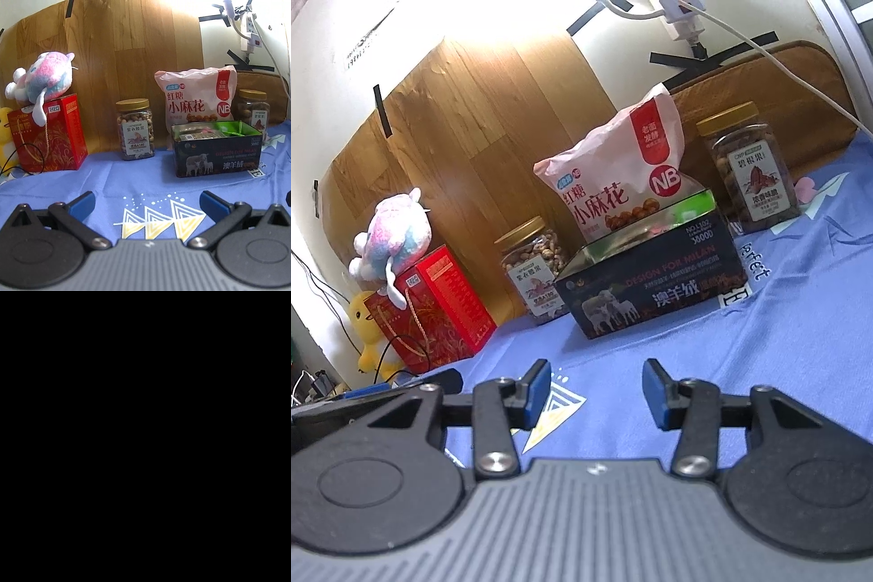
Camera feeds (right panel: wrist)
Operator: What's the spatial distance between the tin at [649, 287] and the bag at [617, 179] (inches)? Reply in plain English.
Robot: The Euclidean distance from the tin at [649, 287] to the bag at [617, 179] measures 6.8 inches.
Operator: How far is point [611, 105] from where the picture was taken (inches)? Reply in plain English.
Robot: The camera sees point [611, 105] at a depth of 17.9 inches.
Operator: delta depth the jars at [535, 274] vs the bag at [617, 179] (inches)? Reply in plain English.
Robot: The distance from the camera to the jars at [535, 274] exceeds that to the bag at [617, 179] by 2.6 inches.
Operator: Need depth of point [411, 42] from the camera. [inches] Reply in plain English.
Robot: Along the camera's viewing axis, point [411, 42] is 17.5 inches out.
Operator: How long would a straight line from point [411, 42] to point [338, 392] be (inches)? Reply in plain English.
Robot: The 3D distance between point [411, 42] and point [338, 392] comes to 32.8 inches.
